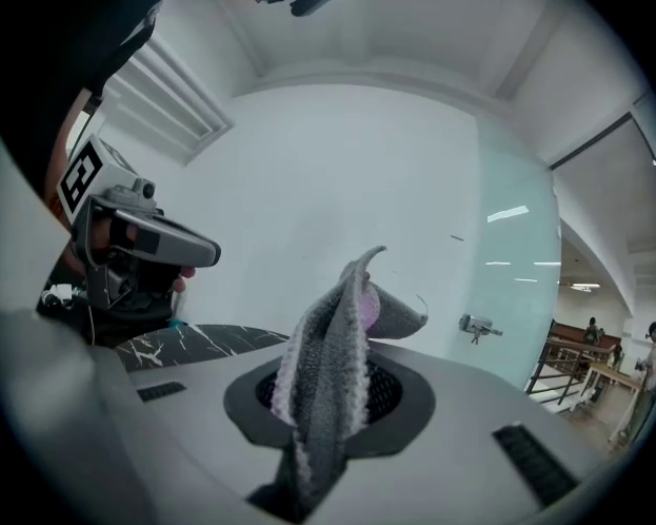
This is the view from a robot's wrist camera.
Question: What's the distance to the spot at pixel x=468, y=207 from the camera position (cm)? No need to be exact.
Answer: 69cm

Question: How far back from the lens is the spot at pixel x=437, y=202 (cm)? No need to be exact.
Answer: 73cm

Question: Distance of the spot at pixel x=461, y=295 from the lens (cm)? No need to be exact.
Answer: 67cm

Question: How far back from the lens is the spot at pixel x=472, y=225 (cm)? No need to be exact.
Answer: 68cm

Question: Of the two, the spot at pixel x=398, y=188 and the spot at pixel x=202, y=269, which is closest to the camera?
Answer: the spot at pixel x=398, y=188

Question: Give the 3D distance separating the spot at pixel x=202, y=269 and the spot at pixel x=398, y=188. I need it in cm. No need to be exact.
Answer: 141cm

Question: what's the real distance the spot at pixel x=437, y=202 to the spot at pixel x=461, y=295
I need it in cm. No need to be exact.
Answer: 51cm

